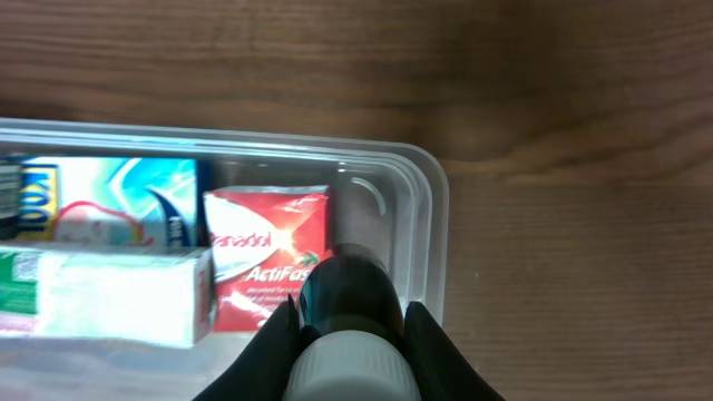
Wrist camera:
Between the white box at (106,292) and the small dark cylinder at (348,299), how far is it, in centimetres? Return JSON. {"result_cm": 17.1}
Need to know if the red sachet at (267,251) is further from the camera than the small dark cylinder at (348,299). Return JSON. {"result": true}
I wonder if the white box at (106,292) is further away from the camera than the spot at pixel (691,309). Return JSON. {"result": false}
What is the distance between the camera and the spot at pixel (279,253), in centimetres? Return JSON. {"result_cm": 21.1}
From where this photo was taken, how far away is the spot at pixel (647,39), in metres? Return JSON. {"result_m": 0.233}
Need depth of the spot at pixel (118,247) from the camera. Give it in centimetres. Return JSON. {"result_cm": 21.0}
